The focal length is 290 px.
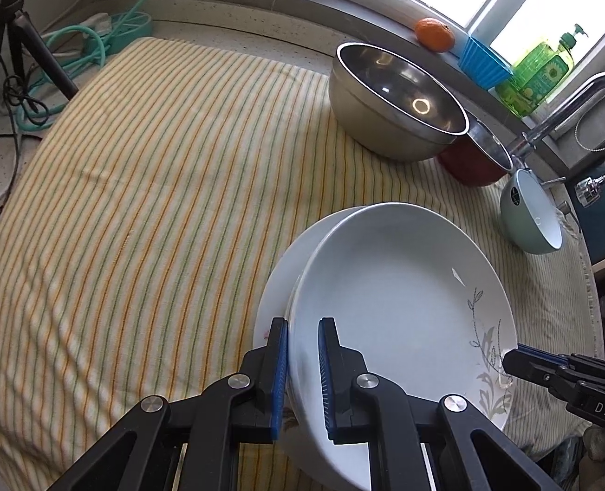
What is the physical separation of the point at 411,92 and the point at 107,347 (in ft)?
1.156

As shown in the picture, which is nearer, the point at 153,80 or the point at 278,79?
the point at 153,80

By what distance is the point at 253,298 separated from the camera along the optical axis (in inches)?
6.80

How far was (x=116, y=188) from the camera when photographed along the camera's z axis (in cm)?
17.2

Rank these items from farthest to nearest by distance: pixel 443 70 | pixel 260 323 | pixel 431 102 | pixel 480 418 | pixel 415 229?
pixel 443 70 > pixel 431 102 > pixel 415 229 > pixel 260 323 > pixel 480 418

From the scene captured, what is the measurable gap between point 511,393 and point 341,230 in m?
0.174

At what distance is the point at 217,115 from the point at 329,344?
0.699ft

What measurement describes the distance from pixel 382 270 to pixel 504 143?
55.0 cm

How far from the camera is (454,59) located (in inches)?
16.60

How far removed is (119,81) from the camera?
20.9cm

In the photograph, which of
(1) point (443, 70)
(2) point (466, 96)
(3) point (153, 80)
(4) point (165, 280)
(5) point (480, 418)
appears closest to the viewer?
(5) point (480, 418)

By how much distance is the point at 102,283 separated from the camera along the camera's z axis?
0.477ft

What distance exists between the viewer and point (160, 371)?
0.137 meters

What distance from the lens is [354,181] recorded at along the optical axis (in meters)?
0.235

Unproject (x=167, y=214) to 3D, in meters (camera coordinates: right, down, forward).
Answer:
(-0.091, -0.021, 0.177)

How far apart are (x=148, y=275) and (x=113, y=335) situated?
44mm

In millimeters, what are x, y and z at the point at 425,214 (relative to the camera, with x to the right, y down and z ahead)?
(82, -21, 177)

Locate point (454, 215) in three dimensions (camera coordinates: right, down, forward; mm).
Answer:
(153, -31, 259)

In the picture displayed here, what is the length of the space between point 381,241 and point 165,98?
0.224 m

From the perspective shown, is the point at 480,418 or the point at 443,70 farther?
the point at 443,70

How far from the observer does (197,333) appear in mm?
153

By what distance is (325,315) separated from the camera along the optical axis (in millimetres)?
143

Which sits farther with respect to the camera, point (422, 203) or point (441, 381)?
point (422, 203)
